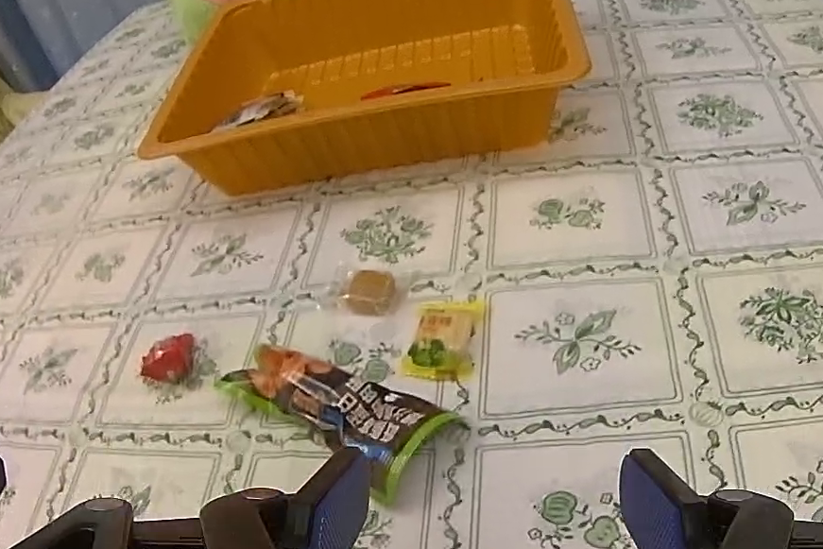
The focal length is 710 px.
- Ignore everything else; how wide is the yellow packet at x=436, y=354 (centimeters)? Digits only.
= 2.6
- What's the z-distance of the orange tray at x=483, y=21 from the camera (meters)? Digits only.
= 0.525
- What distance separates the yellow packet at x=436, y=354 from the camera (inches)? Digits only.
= 12.2
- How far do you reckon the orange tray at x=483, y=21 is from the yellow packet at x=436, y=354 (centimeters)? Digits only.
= 32.2
